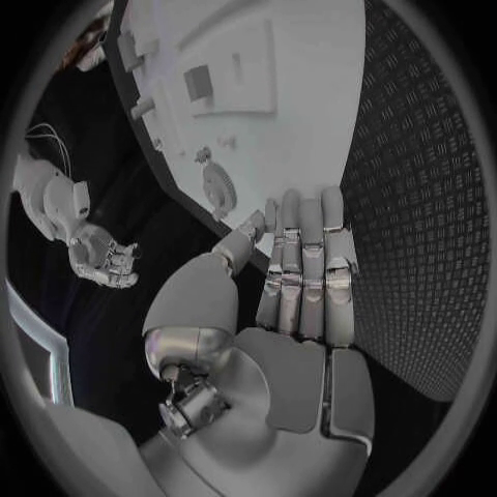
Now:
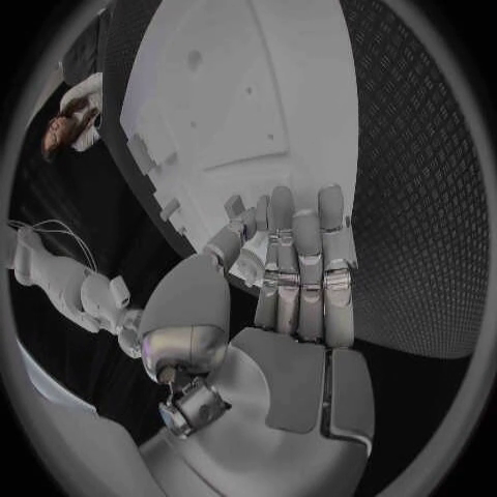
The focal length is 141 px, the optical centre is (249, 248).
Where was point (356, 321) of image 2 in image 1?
hidden
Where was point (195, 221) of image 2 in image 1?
[168, 127]
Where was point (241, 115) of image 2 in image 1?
out of view
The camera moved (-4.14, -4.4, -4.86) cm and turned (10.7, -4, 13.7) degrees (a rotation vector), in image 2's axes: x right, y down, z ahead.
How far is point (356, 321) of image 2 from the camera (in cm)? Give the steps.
Same point in image 1: hidden, so can't triangulate
Depth by eye ≈ 19.6 cm
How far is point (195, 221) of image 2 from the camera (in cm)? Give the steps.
Same point in image 1: (168, 127)
Lens distortion: too large to triangulate
Depth by eye ≈ 24.9 cm
